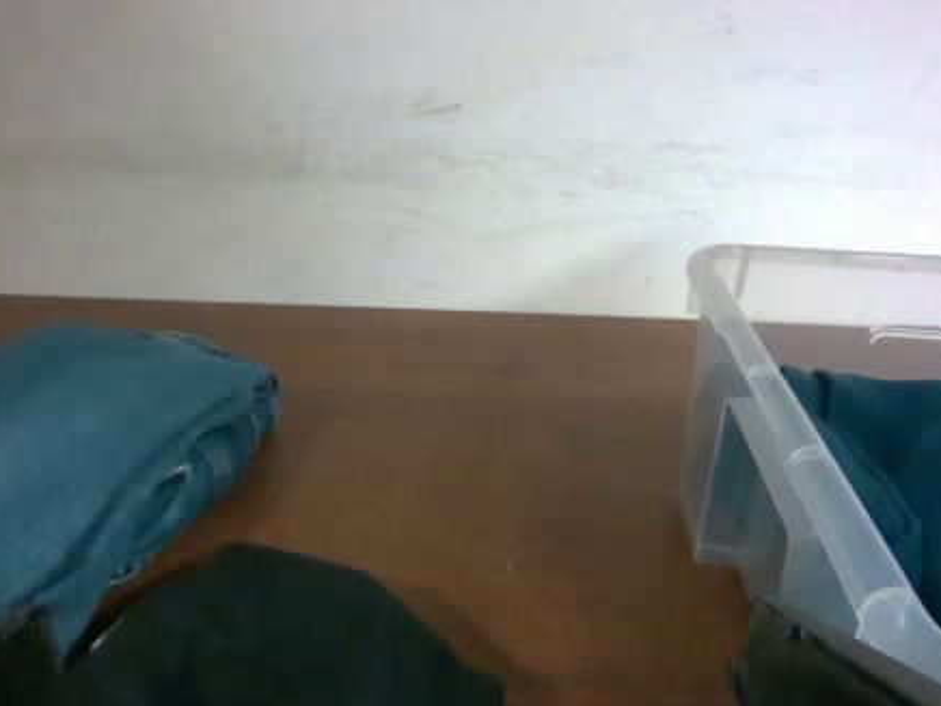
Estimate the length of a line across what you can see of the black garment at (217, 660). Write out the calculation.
True span ~ 13.0 cm
Opposite edges: (80, 660), (458, 660)
Apparent span = 458 - 80 = 378 px
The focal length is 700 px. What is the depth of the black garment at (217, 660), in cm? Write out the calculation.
Depth = focal length * true span / apparent span = 700 * 13.0 / 378 = 24.1 cm
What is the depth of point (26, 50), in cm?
55.9
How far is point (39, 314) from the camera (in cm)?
63.1
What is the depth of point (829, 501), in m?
0.183
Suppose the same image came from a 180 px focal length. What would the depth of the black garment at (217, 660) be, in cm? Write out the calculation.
Depth = focal length * true span / apparent span = 180 * 13.0 / 378 = 6.2 cm
